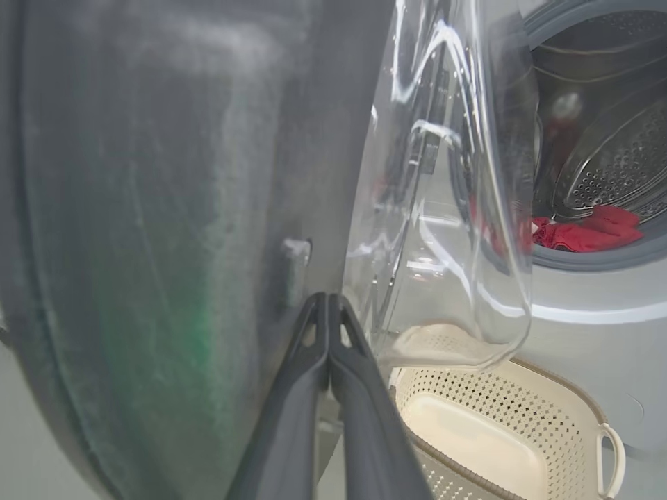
Tell me which of the steel drum at x=634, y=153 and pixel x=547, y=392 sits nearer to the lens. Answer: steel drum at x=634, y=153
Tell me which of pixel x=636, y=382 and pixel x=37, y=470 sits nearer to the lens. Answer: pixel x=37, y=470
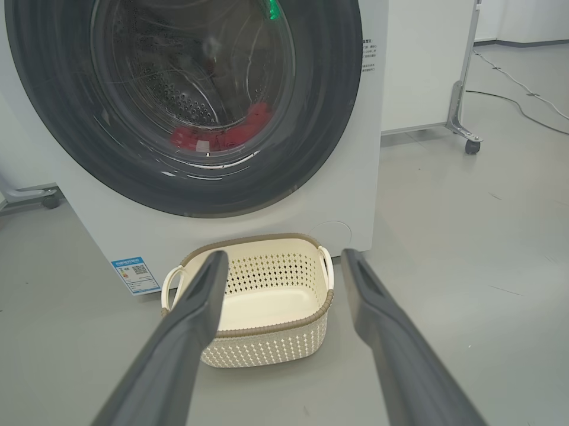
Tell me which of pixel x=554, y=47 and pixel x=134, y=322 sits nearer to the lens. Answer: pixel x=134, y=322
Tell me which of pixel x=539, y=294 and pixel x=408, y=194 sits nearer to the lens. Answer: pixel x=539, y=294
